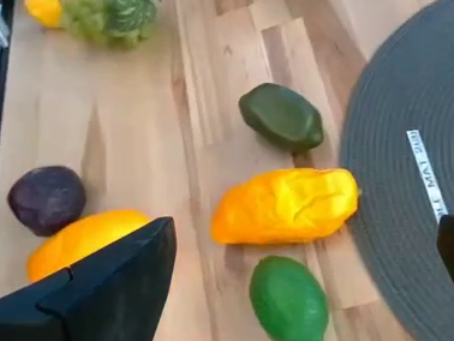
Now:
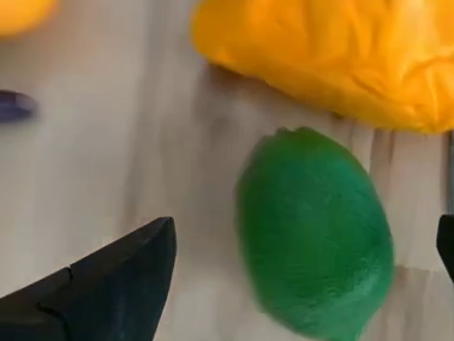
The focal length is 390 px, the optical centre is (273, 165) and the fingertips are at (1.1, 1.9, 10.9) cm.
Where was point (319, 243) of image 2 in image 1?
[285, 299]
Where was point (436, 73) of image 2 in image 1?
[304, 214]
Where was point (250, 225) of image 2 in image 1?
[258, 305]
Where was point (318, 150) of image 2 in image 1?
[273, 263]
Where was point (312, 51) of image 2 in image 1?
[254, 225]
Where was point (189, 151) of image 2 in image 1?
[230, 287]
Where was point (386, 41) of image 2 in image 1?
[277, 210]
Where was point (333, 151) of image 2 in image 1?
[280, 261]
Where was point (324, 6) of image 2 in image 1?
[252, 208]
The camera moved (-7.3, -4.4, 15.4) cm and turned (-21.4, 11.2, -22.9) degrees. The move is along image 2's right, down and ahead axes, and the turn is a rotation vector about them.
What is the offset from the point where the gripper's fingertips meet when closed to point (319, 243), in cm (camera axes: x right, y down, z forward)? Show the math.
In image 1: (285, 299)
Lens distortion: small
Without the rotation = (285, 299) rotated by (21.4, -11.2, 22.9) degrees = (187, 132)
Shift in x = 187 − 319 = -132 px
Pixels from centre = 187 − 273 = -86 px
Depth = (focal length × move right − pixels from centre × move ahead) ÷ shift = (390 × (-7.3) − (-86) × 15.4) ÷ (-132) = (-2847 − (-1324.4)) ÷ (-132) = -1522.6 ÷ (-132) = 11.5 cm
Right of the camera = (x − centre x) × depth ÷ focal length = (319 − 273) × 11.5 ÷ 390 = 1.4 cm
Down from the camera = (y − centre y) × depth ÷ focal length = (243 − 165) × 11.5 ÷ 390 = 2.3 cm
From the fingertips = (right, down, depth) − fingertips = (1.4, 2.3, 11.5) − (1.1, 1.9, 10.9) = (0.3, 0.4, 0.6) cm
Between the fingers? yes
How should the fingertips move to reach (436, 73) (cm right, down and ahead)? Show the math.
In image 1: (304, 214)
Lens distortion: small
Without the rotation = (304, 214) rotated by (21.4, -11.2, 22.9) degrees = (236, 62)
Shift in x = 236 − 436 = -200 px
Pixels from centre = 236 − 273 = -37 px
Depth = (focal length × move right − pixels from centre × move ahead) ÷ shift = (390 × (-7.3) − (-37) × 15.4) ÷ (-200) = (-2847 − (-569.8)) ÷ (-200) = -2277.2 ÷ (-200) = 11.4 cm
Right of the camera = (x − centre x) × depth ÷ focal length = (436 − 273) × 11.4 ÷ 390 = 4.8 cm
Down from the camera = (y − centre y) × depth ÷ focal length = (73 − 165) × 11.4 ÷ 390 = -2.7 cm
From the fingertips = (right, down, depth) − fingertips = (4.8, -2.7, 11.4) − (1.1, 1.9, 10.9) = (3.7, -4.6, 0.5) cm
Between the fingers? no
